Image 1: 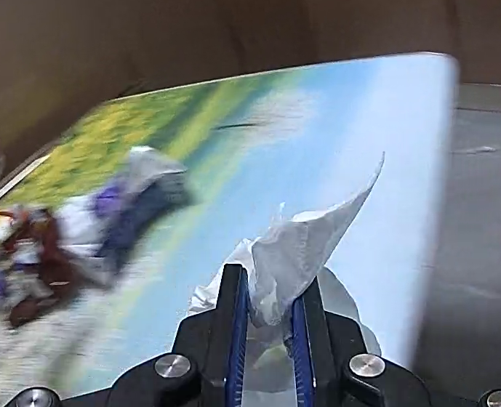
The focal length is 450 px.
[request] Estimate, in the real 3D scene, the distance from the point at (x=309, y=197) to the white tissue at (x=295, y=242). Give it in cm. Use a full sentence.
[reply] Between the point at (x=309, y=197) and the white tissue at (x=295, y=242), the distance is 25.0cm.
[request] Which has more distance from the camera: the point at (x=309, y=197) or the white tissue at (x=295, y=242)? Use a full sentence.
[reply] Comparing how far the white tissue at (x=295, y=242) and the point at (x=309, y=197) are from the camera, the farther is the point at (x=309, y=197).
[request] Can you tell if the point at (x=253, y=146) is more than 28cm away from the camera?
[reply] yes
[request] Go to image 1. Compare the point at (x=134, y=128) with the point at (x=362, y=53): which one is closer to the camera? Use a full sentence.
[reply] Between the point at (x=362, y=53) and the point at (x=134, y=128), the nearer to the camera turns out to be the point at (x=134, y=128).
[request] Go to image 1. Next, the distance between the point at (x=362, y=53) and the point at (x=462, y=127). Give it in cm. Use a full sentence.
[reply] The point at (x=362, y=53) and the point at (x=462, y=127) are 35.8cm apart.
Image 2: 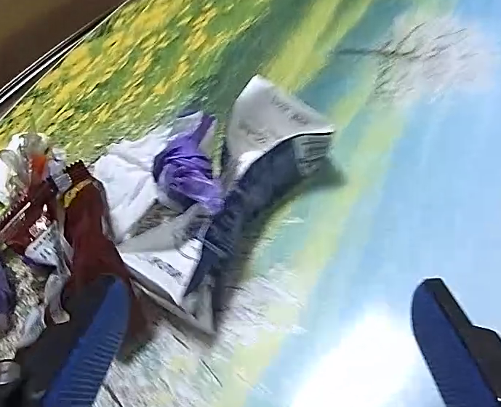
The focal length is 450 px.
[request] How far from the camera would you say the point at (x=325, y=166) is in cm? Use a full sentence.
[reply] Along the camera's viewing axis, the point at (x=325, y=166) is 25.7cm out.
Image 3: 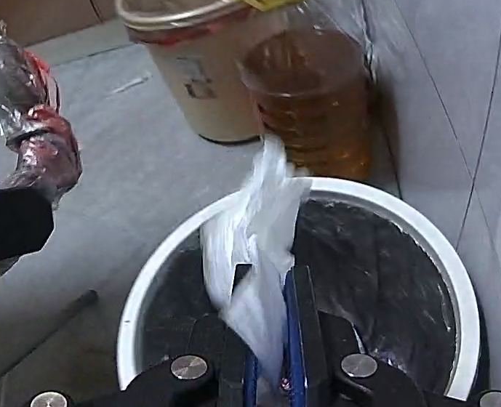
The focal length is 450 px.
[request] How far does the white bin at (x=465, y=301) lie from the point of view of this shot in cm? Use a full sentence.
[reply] The white bin at (x=465, y=301) lies at roughly 26.5cm from the camera.
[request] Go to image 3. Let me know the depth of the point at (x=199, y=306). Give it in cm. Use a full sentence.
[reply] Along the camera's viewing axis, the point at (x=199, y=306) is 37.0cm out.
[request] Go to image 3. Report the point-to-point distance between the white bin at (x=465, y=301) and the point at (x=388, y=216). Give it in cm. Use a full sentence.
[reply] The straight-line distance between the white bin at (x=465, y=301) and the point at (x=388, y=216) is 9.1cm.
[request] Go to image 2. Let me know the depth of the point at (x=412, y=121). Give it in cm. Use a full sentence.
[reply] The camera sees the point at (x=412, y=121) at a depth of 25.9cm.
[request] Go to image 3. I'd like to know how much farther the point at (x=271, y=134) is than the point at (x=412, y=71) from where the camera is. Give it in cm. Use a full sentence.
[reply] From the camera, the point at (x=271, y=134) is more distant than the point at (x=412, y=71) by 15.5cm.
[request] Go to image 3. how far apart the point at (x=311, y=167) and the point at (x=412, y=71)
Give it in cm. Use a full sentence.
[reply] The distance of the point at (x=311, y=167) from the point at (x=412, y=71) is about 21.1cm.
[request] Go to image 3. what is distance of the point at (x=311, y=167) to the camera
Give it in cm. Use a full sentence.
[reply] From where the picture was taken, the point at (x=311, y=167) is about 58.9cm away.
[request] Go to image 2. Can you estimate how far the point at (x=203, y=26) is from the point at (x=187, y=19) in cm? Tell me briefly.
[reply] Straight-line distance, the point at (x=187, y=19) to the point at (x=203, y=26): 3.6cm.
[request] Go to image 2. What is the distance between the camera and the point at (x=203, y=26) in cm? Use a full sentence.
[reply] The point at (x=203, y=26) appears at a camera distance of 41.3cm.
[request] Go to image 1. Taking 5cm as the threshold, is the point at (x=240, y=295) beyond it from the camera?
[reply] yes
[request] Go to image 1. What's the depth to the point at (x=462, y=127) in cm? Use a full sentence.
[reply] Along the camera's viewing axis, the point at (x=462, y=127) is 108.0cm out.
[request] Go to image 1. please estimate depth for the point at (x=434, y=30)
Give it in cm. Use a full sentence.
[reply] The range from the camera to the point at (x=434, y=30) is 101.5cm.
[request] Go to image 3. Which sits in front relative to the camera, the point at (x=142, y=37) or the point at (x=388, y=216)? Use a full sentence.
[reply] Depth-wise, of the point at (x=142, y=37) and the point at (x=388, y=216), the nearer is the point at (x=388, y=216).
